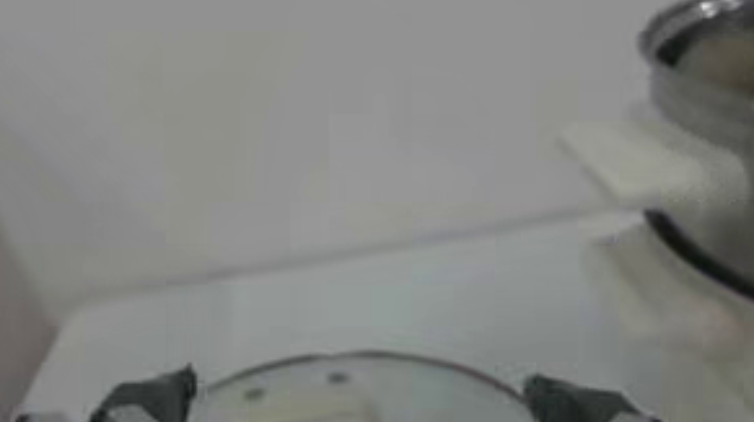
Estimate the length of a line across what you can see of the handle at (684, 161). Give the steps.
True size ≈ 6.6 cm
Opposite edges: (572, 152), (745, 166)
Size in the image = sqrt((745 - 572)^2 + (166 - 152)^2) = 174 px
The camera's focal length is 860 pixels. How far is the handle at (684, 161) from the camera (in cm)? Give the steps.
Distance = focal length * true size / size in the image = 860 * 6.6 / 174 = 32.6 cm
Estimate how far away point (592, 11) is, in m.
0.643
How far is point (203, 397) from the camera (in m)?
0.550
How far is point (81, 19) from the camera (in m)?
0.638
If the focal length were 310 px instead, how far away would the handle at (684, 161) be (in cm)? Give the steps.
Distance = focal length * true size / size in the image = 310 * 6.6 / 174 = 11.8 cm
